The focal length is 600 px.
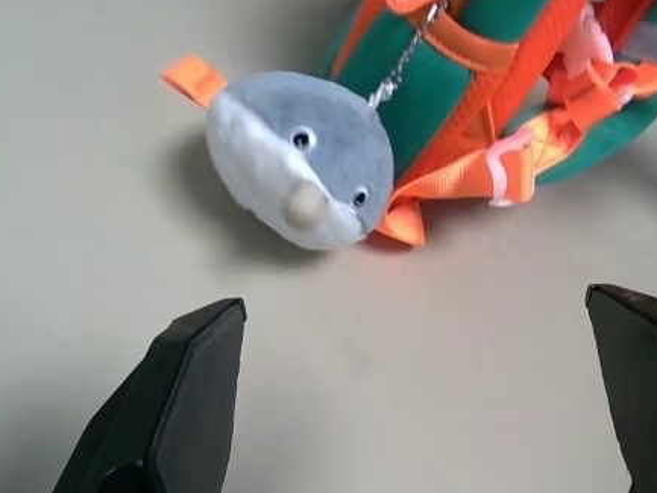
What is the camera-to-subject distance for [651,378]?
0.091 m

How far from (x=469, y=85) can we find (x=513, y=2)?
0.035 m

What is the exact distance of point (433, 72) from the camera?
9.87 inches

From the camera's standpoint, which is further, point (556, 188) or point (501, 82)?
point (556, 188)

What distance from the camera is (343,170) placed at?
0.772 feet

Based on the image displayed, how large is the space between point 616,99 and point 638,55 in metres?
0.024

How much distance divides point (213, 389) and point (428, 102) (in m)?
0.187

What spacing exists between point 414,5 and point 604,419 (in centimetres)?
22.8

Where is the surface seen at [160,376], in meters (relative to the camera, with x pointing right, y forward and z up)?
(-0.026, 0.092, -0.020)

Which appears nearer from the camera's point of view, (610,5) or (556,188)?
(610,5)

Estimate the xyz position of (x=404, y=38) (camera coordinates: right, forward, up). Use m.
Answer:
(0.032, 0.252, 0.086)

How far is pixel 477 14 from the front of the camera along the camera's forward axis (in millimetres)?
237

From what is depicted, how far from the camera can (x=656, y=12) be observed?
0.869 feet

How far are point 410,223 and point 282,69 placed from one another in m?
0.120

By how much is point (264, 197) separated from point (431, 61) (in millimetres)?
89

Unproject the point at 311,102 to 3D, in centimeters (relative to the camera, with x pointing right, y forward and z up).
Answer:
(-0.6, 23.6, 5.5)

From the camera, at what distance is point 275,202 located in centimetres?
23.5

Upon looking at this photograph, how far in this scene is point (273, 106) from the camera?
233 millimetres

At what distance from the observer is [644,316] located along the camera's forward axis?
0.097 m

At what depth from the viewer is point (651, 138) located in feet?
1.811
